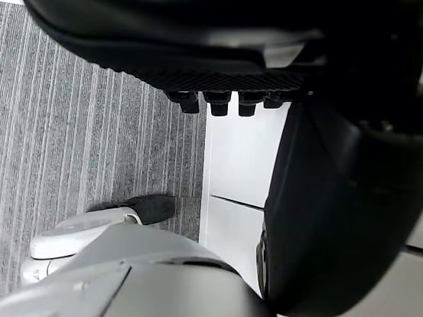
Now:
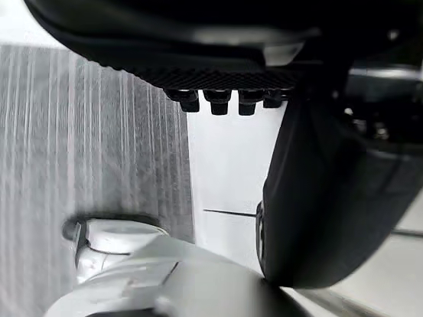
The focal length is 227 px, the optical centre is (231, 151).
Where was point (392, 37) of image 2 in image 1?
on the gripper
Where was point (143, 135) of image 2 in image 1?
[162, 114]
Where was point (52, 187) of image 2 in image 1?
[69, 152]
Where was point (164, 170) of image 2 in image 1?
[178, 151]
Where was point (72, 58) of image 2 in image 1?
hidden
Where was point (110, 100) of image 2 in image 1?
hidden
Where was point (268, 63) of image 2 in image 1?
on the gripper
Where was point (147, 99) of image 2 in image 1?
hidden
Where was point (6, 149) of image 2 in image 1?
[31, 110]
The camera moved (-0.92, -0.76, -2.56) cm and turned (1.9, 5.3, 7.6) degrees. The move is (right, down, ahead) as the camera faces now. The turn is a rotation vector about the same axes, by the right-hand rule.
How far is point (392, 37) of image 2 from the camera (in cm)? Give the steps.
Match in image 1: it moves with the camera, so can't triangulate
Estimated depth ≈ 4.7 cm
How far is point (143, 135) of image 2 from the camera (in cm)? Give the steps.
Match in image 1: (162, 114)
Lens distortion: small
Without the rotation = (162, 114) rotated by (-1.9, -5.3, -7.6) degrees = (135, 132)
Parallax in x = 135 − 143 = -8 px, too small to triangulate
Estimated depth ≈ 58.3 cm
